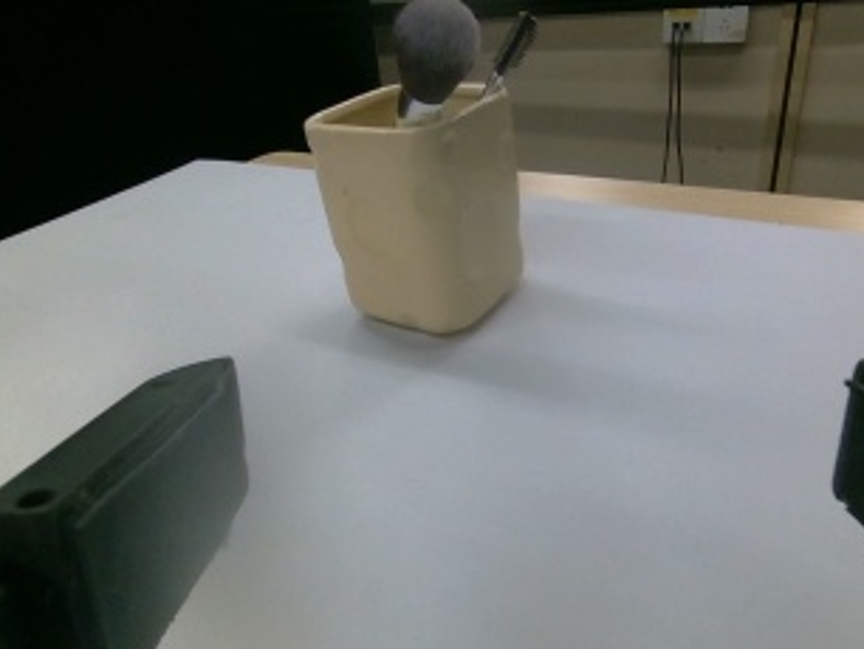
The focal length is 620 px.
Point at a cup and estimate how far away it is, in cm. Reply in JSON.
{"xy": [419, 182], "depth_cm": 26.7}
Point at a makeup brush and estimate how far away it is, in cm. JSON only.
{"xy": [436, 29], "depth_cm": 23.1}
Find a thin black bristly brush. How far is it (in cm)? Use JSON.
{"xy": [520, 35], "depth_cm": 28.4}
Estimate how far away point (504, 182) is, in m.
0.306
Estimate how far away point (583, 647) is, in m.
0.176
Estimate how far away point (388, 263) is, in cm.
30.0
